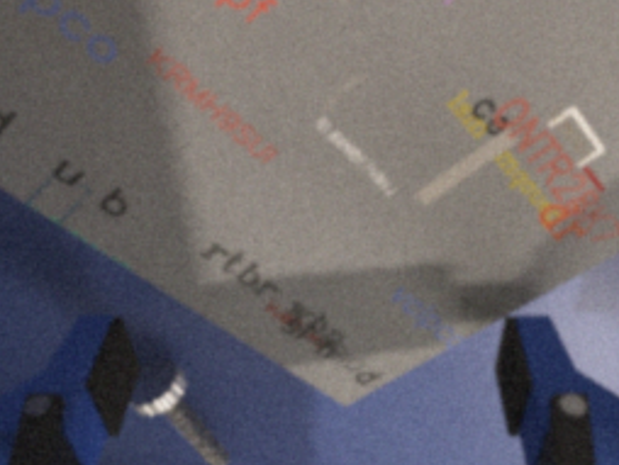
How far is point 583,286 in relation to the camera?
0.143 meters

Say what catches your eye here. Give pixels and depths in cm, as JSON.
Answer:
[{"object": "bolt", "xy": [162, 395], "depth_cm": 15.0}]

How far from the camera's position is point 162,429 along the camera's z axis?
181 millimetres

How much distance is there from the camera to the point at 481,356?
15.9cm

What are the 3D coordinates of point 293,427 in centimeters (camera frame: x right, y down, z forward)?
(-0.4, 5.8, 18.0)

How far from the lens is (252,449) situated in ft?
0.614

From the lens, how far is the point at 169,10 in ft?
0.299

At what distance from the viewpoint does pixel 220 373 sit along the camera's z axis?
16.4cm

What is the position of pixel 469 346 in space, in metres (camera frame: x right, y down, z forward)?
(0.042, 0.030, 0.157)

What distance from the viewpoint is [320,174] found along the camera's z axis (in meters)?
0.108

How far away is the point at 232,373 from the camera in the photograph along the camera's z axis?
16.4cm
